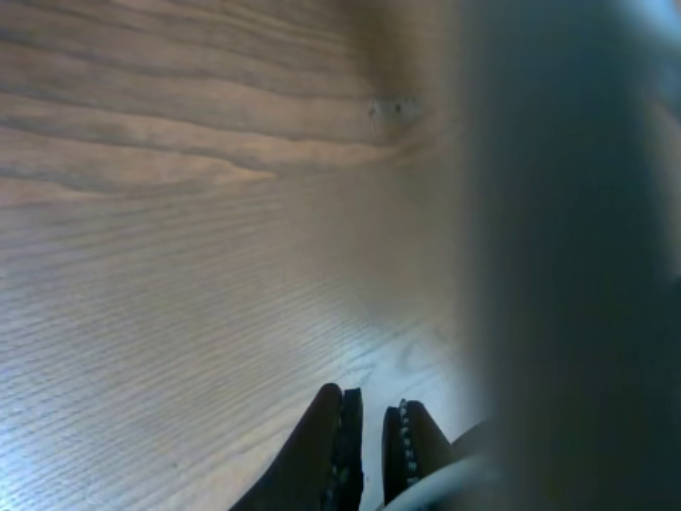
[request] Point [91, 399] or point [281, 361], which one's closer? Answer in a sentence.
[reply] Point [91, 399] is closer to the camera.
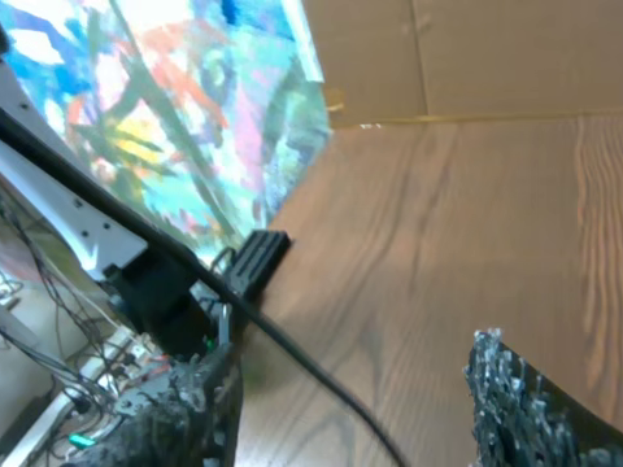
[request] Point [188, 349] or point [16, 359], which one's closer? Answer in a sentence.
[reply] Point [188, 349] is closer to the camera.
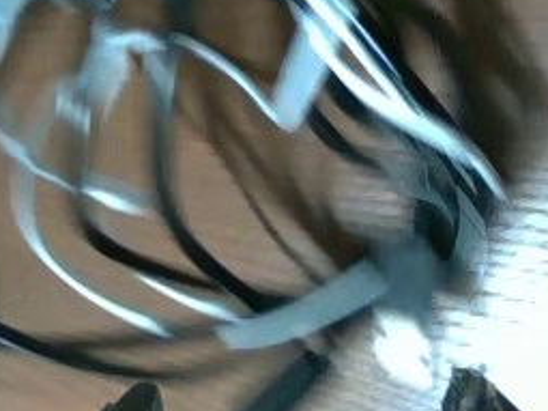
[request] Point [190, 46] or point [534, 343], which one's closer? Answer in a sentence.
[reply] Point [534, 343] is closer to the camera.
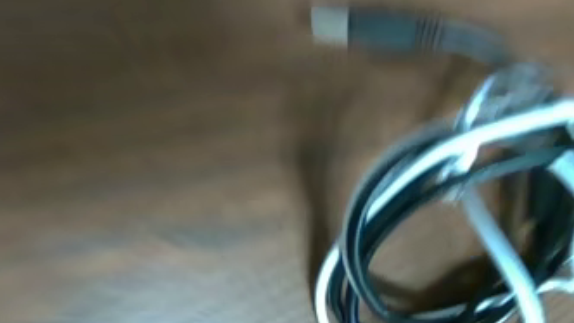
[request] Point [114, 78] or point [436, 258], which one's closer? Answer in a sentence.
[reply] Point [114, 78] is closer to the camera.
